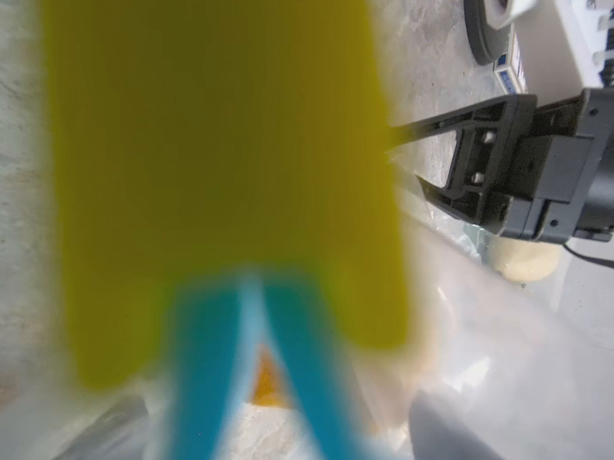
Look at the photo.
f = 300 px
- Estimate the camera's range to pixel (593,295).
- 61.8 cm
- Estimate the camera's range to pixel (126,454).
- 7.6 cm
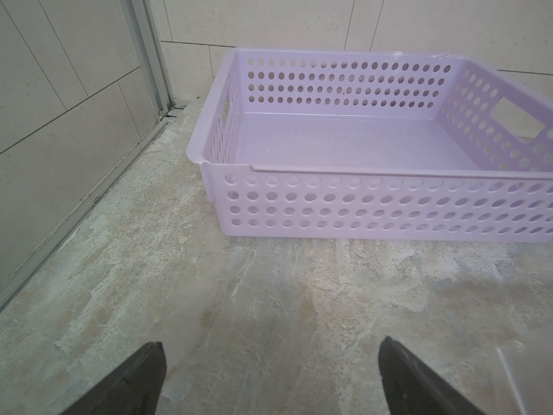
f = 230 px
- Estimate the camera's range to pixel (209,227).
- 21.4 cm
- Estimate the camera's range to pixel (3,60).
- 20.4 cm
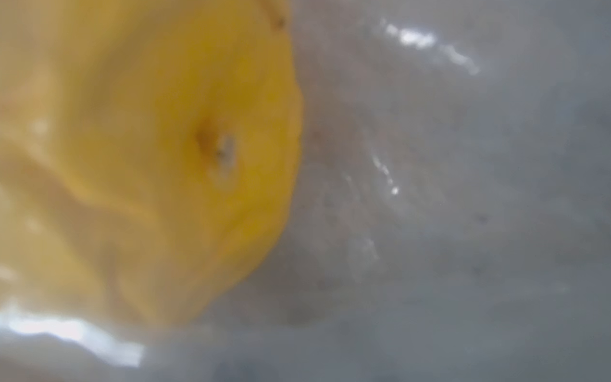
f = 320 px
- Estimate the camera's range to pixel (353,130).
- 6.9 cm
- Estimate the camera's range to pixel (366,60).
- 6.5 cm
